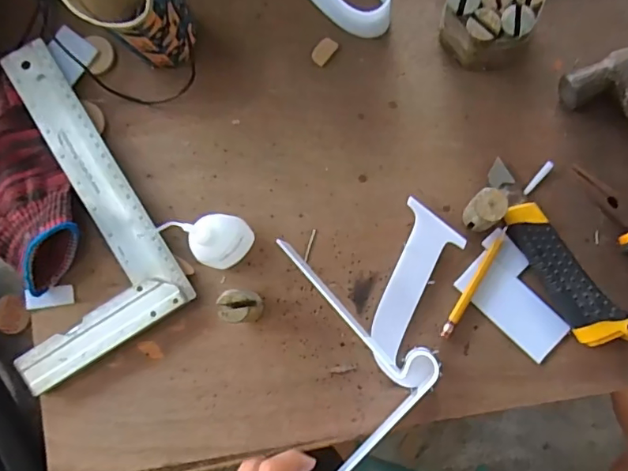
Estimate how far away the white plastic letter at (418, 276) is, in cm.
41.5
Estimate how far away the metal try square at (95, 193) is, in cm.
43.1
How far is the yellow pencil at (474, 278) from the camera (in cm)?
41.5
